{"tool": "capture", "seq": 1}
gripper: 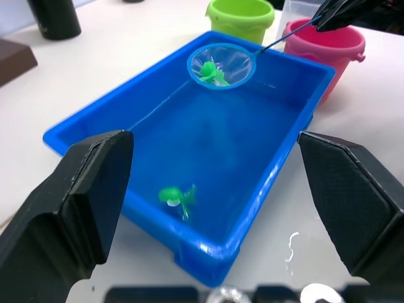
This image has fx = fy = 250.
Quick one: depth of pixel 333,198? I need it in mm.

74 millimeters

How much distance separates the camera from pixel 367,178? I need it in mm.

61 millimeters

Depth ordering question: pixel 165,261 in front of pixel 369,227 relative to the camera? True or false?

false

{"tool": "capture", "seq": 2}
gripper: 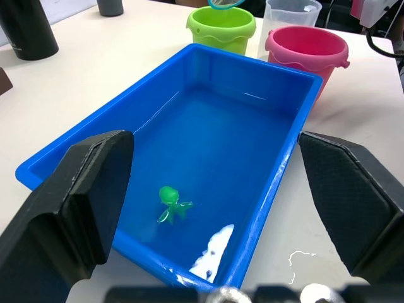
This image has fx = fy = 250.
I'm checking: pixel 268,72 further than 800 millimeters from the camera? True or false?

false

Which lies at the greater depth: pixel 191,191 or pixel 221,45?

pixel 221,45

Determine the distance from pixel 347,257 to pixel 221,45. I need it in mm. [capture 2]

358 millimeters

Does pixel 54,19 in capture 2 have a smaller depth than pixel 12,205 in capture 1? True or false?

false

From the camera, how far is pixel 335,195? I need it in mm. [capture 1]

73 millimeters

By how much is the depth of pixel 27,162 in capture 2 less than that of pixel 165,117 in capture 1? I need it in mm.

110 millimeters

